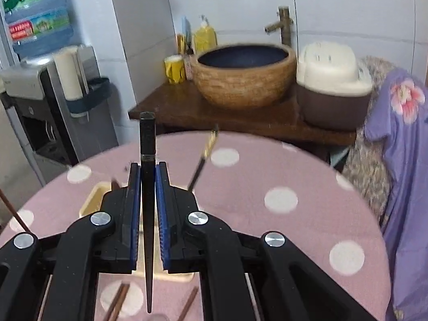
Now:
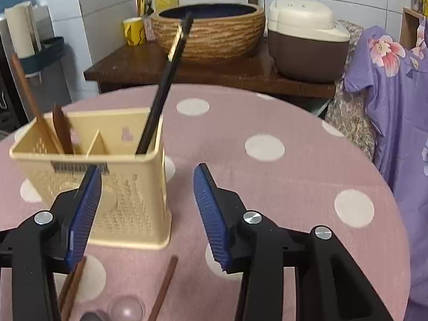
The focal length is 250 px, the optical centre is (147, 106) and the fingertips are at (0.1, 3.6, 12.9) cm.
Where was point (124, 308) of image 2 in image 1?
out of view
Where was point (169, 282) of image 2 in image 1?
[189, 306]
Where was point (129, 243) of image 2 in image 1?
[163, 275]
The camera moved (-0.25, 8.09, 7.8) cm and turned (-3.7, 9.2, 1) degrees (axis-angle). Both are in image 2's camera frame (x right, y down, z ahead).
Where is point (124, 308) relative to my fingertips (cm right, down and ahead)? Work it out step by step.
Match in image 1: out of view, so can't triangulate
Depth by eye ≈ 19.6 cm
Right of the camera ≈ -2.4 cm
Down from the camera ≈ 21.0 cm
Offset = (right, down, depth) - fingertips = (-2.4, 21.0, 19.6) - (0.1, 3.6, 12.9) = (-2.5, 17.4, 6.7) cm
Between the fingers? no
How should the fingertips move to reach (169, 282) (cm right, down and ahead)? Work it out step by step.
Match in image 1: (189, 306)
Lens distortion: too large to triangulate
Depth by eye ≈ 21.8 cm
Right of the camera ≈ 2.3 cm
Down from the camera ≈ 18.8 cm
Offset = (right, down, depth) - fingertips = (2.3, 18.8, 21.8) - (0.1, 3.6, 12.9) = (2.2, 15.2, 8.9) cm
Between the fingers? no
